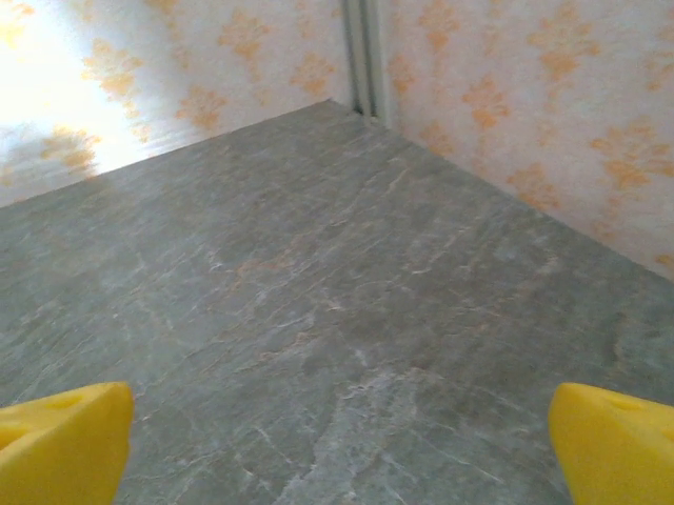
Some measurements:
camera-to-pixel (259, 348) distance (mm)	236
larger camera distance pixel (391, 248) or pixel (500, 47)	pixel (500, 47)
pixel (297, 402) depth value (mm)	206
measured depth of pixel (123, 223) (mm)	366
proximity winner pixel (413, 257) vs pixel (179, 97)	pixel (413, 257)
